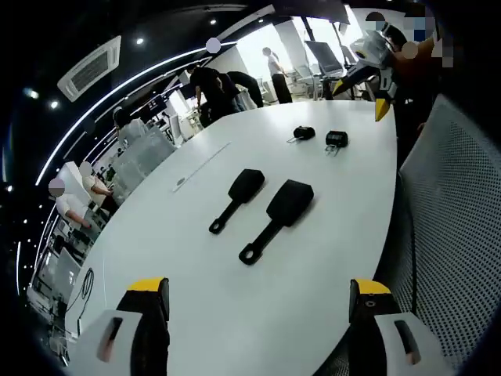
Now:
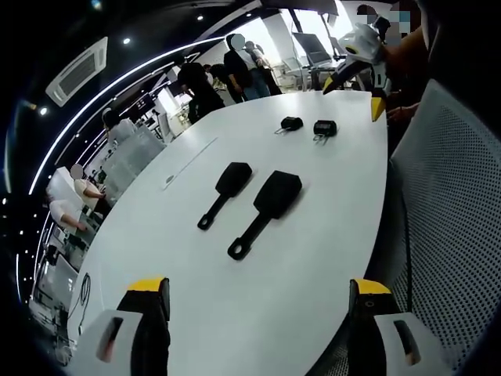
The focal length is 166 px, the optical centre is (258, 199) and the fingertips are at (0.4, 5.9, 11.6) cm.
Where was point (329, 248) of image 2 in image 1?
[339, 257]
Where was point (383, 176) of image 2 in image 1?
[392, 188]
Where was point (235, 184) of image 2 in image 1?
[247, 191]
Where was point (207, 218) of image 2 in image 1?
[219, 223]
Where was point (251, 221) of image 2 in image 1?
[263, 227]
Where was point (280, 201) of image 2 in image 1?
[292, 209]
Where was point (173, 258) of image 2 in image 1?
[181, 260]
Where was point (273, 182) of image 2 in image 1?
[286, 191]
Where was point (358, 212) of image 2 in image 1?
[367, 223]
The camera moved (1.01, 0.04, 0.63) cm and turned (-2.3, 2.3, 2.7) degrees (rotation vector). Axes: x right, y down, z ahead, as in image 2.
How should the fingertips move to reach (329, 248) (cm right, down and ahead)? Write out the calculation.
In image 1: (339, 257)
Lens distortion: too large to triangulate
Depth ≈ 19.0 cm
Right of the camera ≈ 9.0 cm
Down from the camera ≈ 6.2 cm
From the fingertips = (right, down, depth) − fingertips = (9.0, 6.2, 19.0) − (0.4, 5.9, 11.6) = (8.6, 0.3, 7.4) cm
If I closed now, would that point be between the fingertips? no
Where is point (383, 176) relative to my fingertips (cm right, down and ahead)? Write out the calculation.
In image 1: (392, 188)
Lens distortion: too large to triangulate
Depth ≈ 21.8 cm
Right of the camera ≈ 20.9 cm
Down from the camera ≈ -3.9 cm
From the fingertips = (right, down, depth) − fingertips = (20.9, -3.9, 21.8) − (0.4, 5.9, 11.6) = (20.5, -9.8, 10.2) cm
If I closed now, would that point be between the fingertips? no
